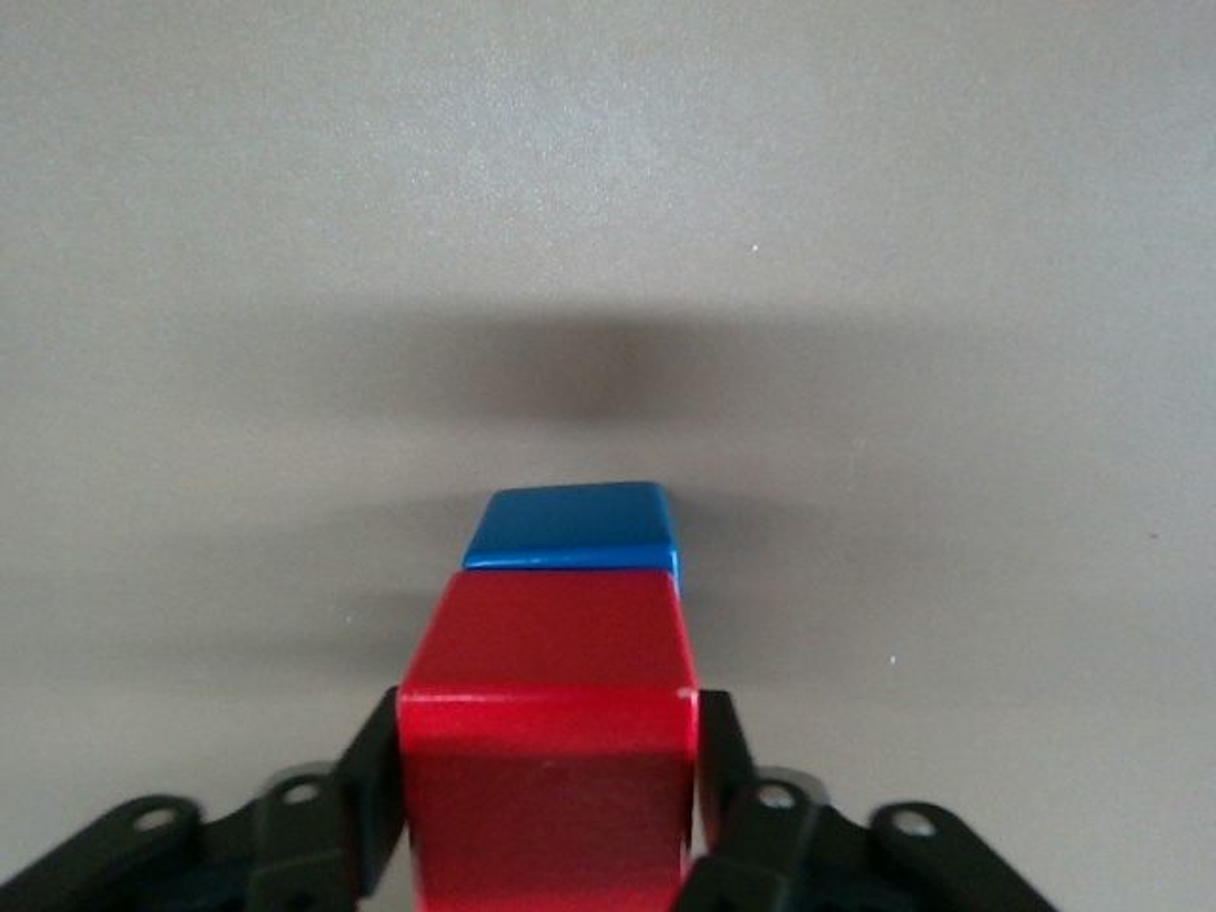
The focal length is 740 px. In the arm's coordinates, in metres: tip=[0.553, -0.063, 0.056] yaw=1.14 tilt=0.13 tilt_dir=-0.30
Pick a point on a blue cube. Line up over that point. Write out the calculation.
Blue cube: pixel (572, 527)
Spot straight below the gripper: (564, 726)
Offset right in the image ≈ 0.002 m
Offset up in the image ≈ 0.037 m
Image right, in the arm's axes = (cos(yaw), sin(yaw)) = (cos(1.14), sin(1.14)) = (0.418, 0.909)
Image up, in the arm's axes = (-sin(yaw), cos(yaw)) = (-0.909, 0.418)
Move = offset right × image right + offset up × image up = 0.002 × (0.418, 0.909) + 0.037 × (-0.909, 0.418) = (-0.033, 0.017) m
Target = tip + move = (0.553, -0.063) + (-0.033, 0.017) = (0.520, -0.046) m
Distance to move = √((-0.033)² + 0.017²) = 0.037 m
Already lined up (within 0.02 m)? 0.037 ≥ 0.02, so no
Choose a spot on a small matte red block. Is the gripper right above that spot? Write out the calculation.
Small matte red block: pixel (546, 711)
Spot straight below the gripper: (564, 726)
Offset right in the image ≈ 0.000 m
Offset up in the image ≈ 0.027 m
Image right, in the arm's axes = (cos(yaw), sin(yaw)) = (cos(1.14), sin(1.14)) = (0.418, 0.909)
Image up, in the arm's axes = (-sin(yaw), cos(yaw)) = (-0.909, 0.418)
Move = offset right × image right + offset up × image up = 0.000 × (0.418, 0.909) + 0.027 × (-0.909, 0.418) = (-0.025, 0.011) m
Target = tip + move = (0.553, -0.063) + (-0.025, 0.011) = (0.528, -0.052) m
Distance to move = √((-0.025)² + 0.011²) = 0.027 m
Lined up (within 0.02 m)? 0.027 ≥ 0.02, so no
